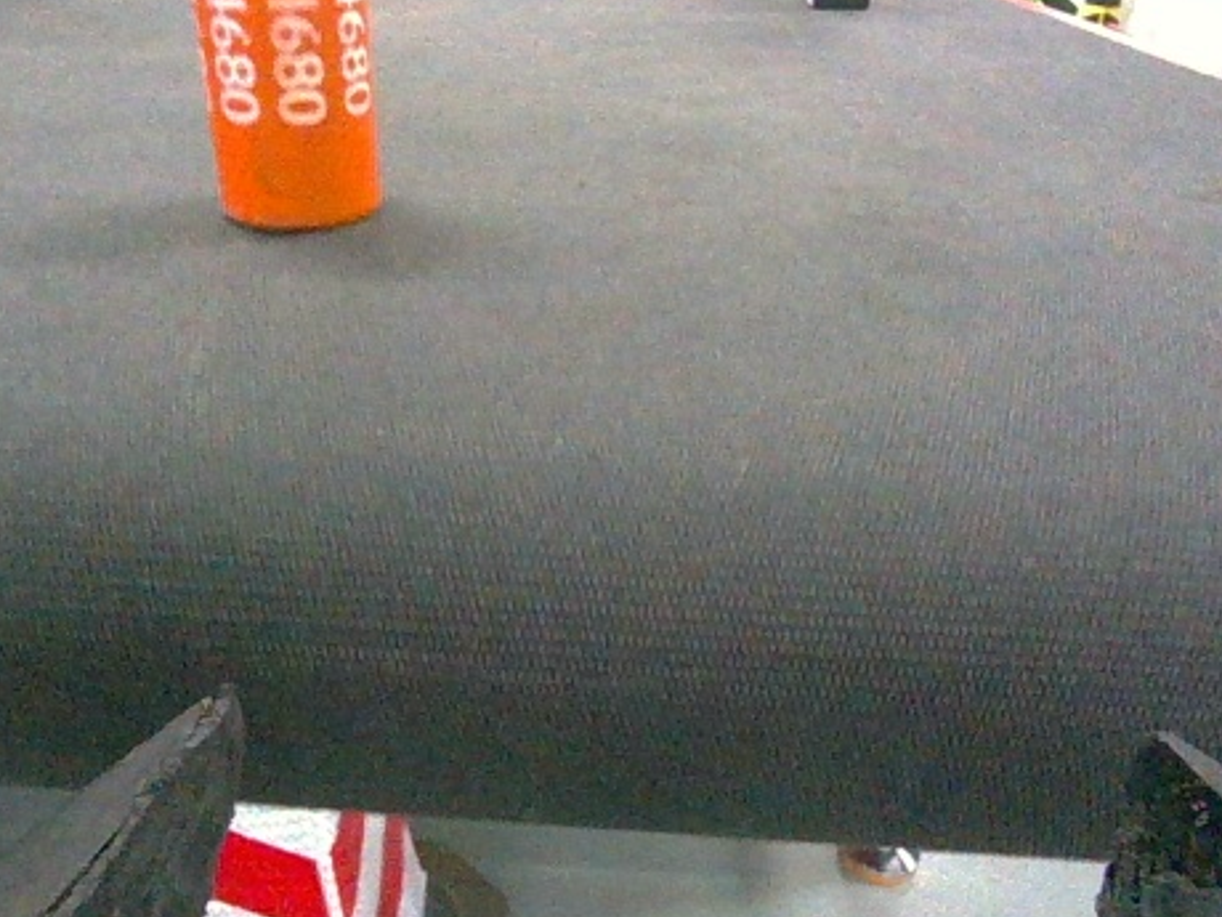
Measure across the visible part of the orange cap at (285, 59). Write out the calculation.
Physical span ≈ 4.4 cm
Endpoints: (203, 66), (372, 52)
Span in pixels = √((372 − 203)² + (66 − 52)²) = 170 px
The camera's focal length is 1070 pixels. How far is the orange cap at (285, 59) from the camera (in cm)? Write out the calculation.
Distance = focal length × physical span / span in pixels = 1070 × 4.4 / 170 = 27.7 cm
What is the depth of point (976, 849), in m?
0.21
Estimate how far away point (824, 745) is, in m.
0.20
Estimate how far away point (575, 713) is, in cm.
19.4
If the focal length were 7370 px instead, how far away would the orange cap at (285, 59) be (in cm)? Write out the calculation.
Distance = focal length × physical span / span in pixels = 7370 × 4.4 / 170 = 190.8 cm
